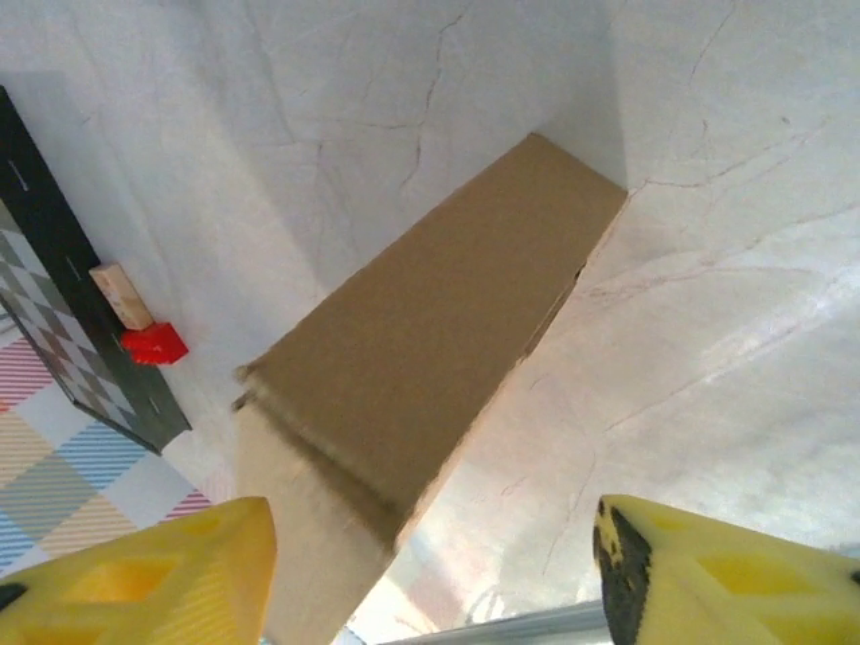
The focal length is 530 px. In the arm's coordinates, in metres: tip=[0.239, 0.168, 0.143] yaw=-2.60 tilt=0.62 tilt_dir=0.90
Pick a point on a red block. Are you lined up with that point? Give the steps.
Red block: pixel (156, 346)
Spot straight below the gripper: (645, 222)
Gap right in the picture ≈ -0.351 m
Gap up in the picture ≈ -0.198 m
Picture right, in the arm's axes = (cos(yaw), sin(yaw)) = (cos(-2.60), sin(-2.60)) = (-0.857, -0.516)
Picture up, in the arm's axes = (-sin(yaw), cos(yaw)) = (0.516, -0.857)
Move = gap right × picture right + gap up × picture up = -0.351 × (-0.857, -0.516) + (-0.198) × (0.516, -0.857) = (0.199, 0.351) m
New position = tip + move = (0.239, 0.168) + (0.199, 0.351) = (0.438, 0.519) m
Distance to move = √(0.199² + 0.351²) = 0.403 m
Lined up (within 0.02 m)? 0.403 ≥ 0.02, so no
